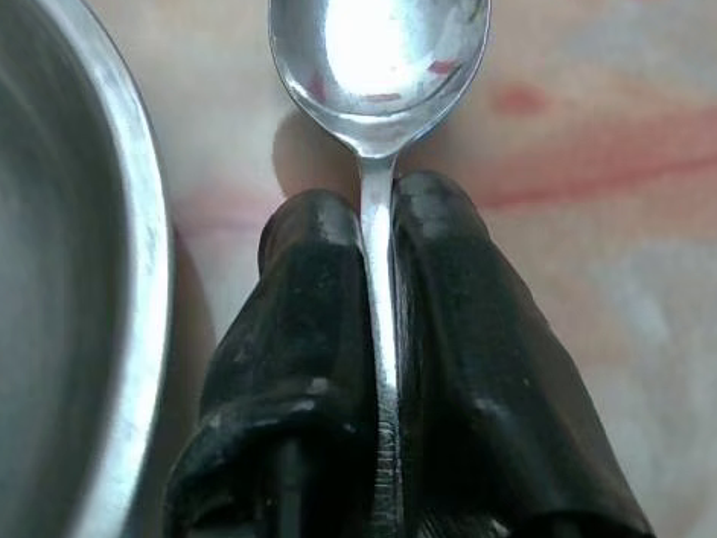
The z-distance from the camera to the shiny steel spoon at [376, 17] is 113 mm.
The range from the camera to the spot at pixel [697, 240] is 125 mm.
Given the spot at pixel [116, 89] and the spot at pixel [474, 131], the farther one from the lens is the spot at pixel [474, 131].
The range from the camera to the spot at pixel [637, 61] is 147 mm.
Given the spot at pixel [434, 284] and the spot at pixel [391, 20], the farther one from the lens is the spot at pixel [391, 20].
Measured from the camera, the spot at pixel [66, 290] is 94 mm away.
